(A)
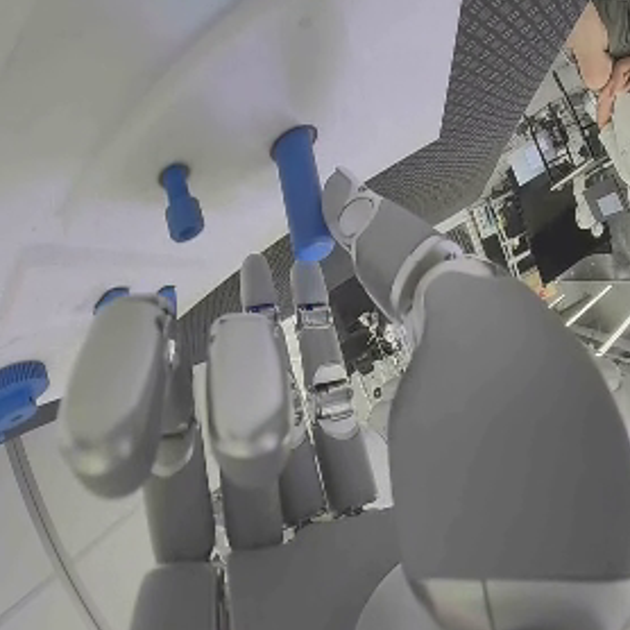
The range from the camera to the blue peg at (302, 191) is 117 millimeters.
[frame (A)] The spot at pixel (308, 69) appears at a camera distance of 94 millimeters.
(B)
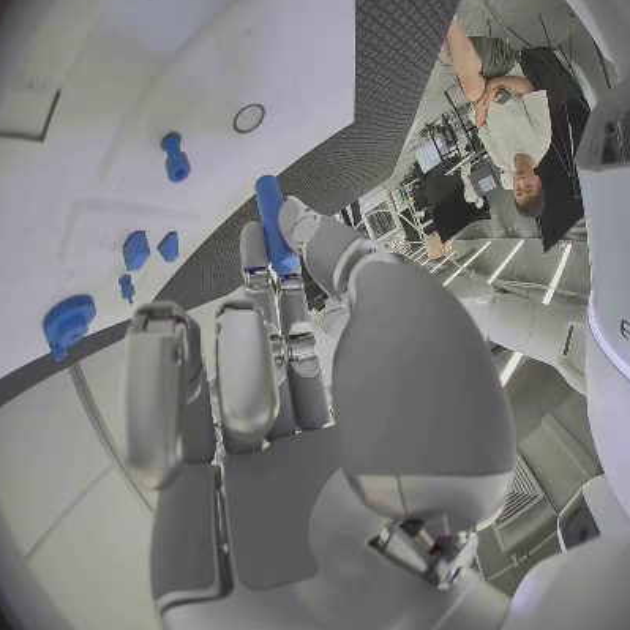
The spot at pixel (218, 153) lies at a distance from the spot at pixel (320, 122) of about 92 millimeters.
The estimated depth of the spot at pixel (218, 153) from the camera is 127 millimeters.
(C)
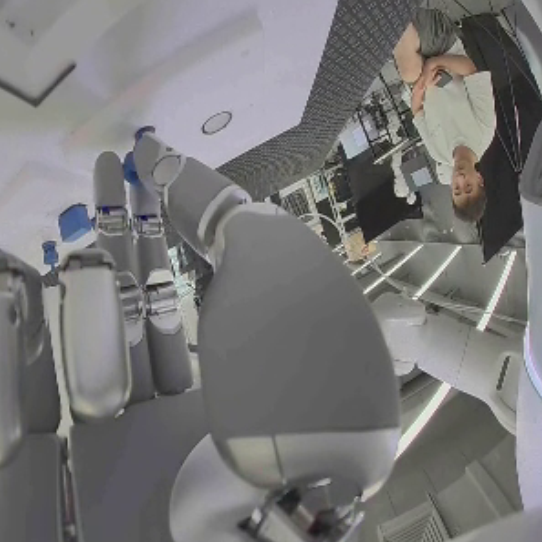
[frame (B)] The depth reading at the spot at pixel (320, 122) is 160 millimeters.
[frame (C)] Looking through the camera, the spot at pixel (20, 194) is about 87 millimeters away.
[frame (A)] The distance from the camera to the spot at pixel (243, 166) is 127 millimeters.
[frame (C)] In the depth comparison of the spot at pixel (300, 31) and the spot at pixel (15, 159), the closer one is the spot at pixel (15, 159).
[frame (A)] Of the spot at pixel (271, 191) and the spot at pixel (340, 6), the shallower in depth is the spot at pixel (340, 6).
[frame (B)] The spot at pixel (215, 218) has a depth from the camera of 207 millimeters.
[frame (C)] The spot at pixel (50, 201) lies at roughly 111 millimeters from the camera.
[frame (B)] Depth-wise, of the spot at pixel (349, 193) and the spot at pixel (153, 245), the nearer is the spot at pixel (153, 245).
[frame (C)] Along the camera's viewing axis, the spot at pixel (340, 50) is 152 millimeters out.
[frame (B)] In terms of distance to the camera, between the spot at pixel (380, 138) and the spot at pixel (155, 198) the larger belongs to the spot at pixel (380, 138).
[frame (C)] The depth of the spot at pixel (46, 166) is 86 millimeters.
